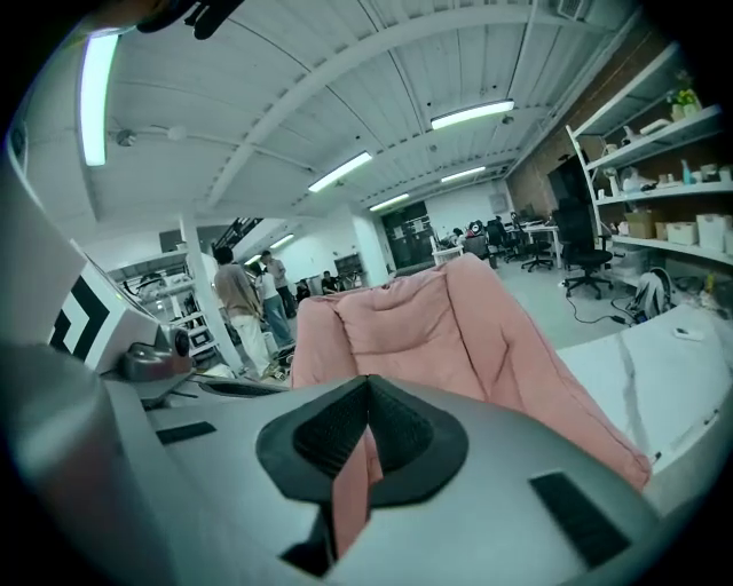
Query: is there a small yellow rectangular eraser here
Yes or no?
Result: no
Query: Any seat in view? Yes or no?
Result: yes
